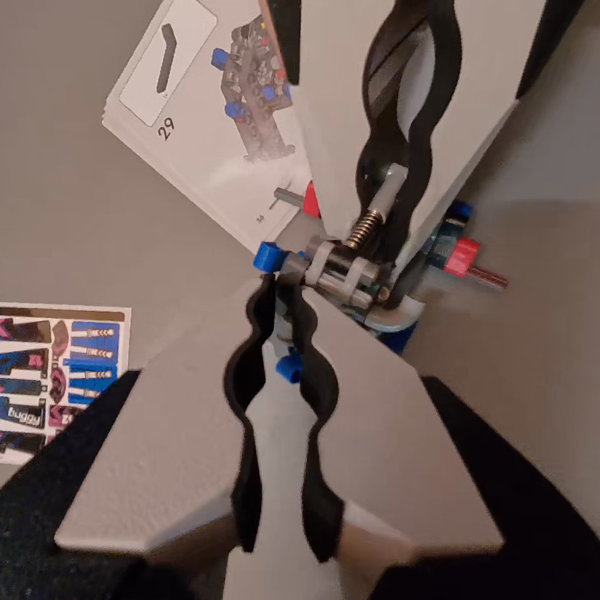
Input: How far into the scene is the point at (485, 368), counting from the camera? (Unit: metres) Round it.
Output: About 0.19 metres.
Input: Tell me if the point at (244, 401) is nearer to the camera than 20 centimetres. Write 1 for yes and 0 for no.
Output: 1
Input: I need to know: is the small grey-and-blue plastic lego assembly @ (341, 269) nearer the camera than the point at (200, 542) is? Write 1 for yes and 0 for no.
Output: 0
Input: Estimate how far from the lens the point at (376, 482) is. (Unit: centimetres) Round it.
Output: About 7 centimetres.
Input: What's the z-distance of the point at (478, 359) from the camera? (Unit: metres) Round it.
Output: About 0.19 metres.
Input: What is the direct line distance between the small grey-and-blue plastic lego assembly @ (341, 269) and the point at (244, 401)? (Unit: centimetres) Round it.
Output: About 6 centimetres.
